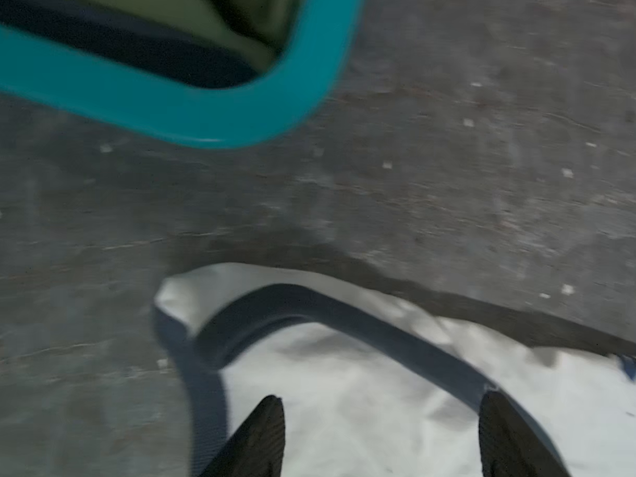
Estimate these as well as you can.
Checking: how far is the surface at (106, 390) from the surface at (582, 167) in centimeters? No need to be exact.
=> roughly 29cm
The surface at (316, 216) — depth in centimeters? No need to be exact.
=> roughly 20cm
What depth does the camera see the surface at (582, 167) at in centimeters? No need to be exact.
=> roughly 20cm
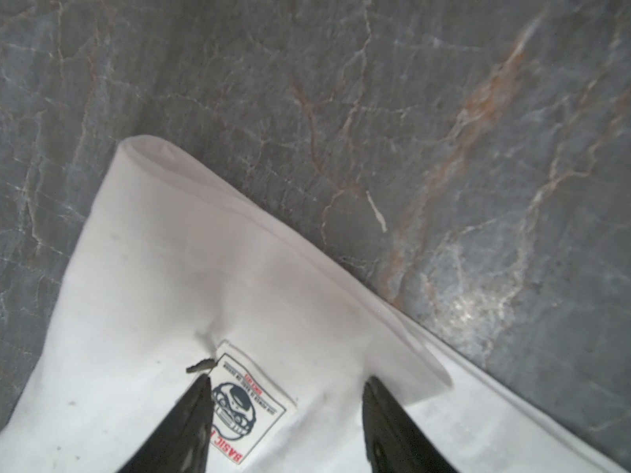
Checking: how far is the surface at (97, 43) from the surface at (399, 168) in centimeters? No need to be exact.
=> roughly 13cm
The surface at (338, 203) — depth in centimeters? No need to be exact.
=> roughly 10cm
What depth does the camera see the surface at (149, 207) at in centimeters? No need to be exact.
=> roughly 11cm
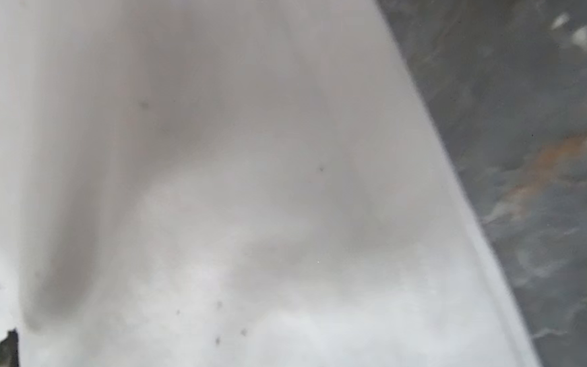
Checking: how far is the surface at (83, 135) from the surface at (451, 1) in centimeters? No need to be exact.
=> roughly 11cm
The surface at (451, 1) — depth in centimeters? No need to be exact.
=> roughly 14cm
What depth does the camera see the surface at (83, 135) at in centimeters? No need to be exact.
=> roughly 13cm
